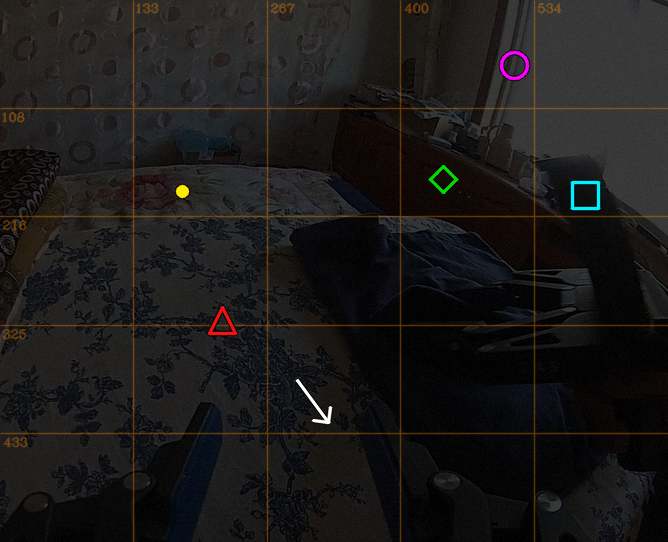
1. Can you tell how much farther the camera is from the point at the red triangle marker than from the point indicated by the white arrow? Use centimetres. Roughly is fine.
Roughly 5 centimetres.
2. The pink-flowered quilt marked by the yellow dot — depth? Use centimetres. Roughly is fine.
Roughly 108 centimetres.
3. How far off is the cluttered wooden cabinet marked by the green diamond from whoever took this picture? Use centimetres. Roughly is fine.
Roughly 160 centimetres.
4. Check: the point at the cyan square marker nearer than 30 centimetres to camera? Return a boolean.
True
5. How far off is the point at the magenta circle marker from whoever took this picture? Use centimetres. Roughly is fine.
Roughly 164 centimetres.
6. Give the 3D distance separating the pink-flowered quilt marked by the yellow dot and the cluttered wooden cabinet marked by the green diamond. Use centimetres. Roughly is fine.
Roughly 114 centimetres.
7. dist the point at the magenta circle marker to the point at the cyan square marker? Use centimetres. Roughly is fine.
Roughly 213 centimetres.
